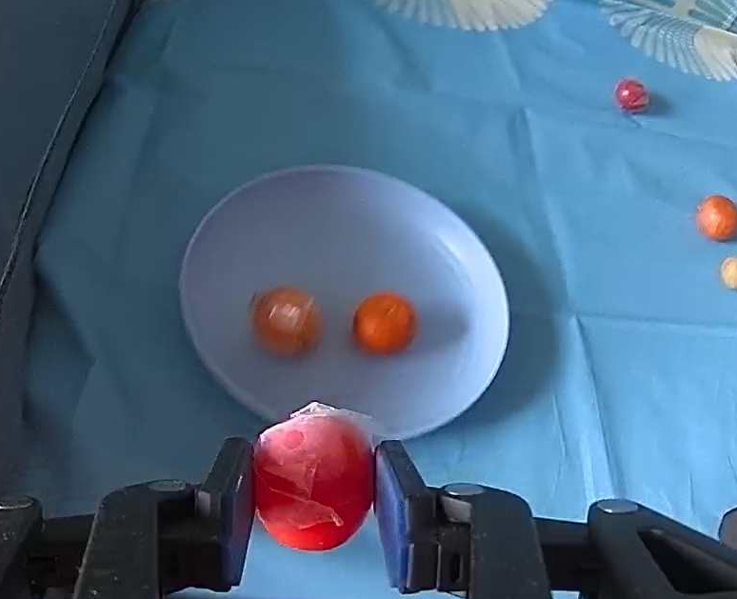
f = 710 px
Prompt: What's the camera's distance to the small red fruit at (631,93)?
Response: 60.9 cm

Prompt: Range to the blue cloth at (670,392)?
Response: 45.1 cm

Prompt: Find the distance between the wrapped red fruit at (311,495) and the point at (502,456).
Response: 29.0 cm

Prompt: Work out how far the point at (324,506) is from the camera's viewpoint.
Response: 13.2 cm

Prompt: Compute the depth of the lilac plate at (453,258) in camera coordinates.
Response: 46.0 cm

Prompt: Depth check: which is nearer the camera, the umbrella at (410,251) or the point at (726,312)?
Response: can't see any umbrella

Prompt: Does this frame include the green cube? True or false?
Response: false

Prompt: How far into the scene is the point at (568,143), counting from the camera?
Response: 57.9 cm

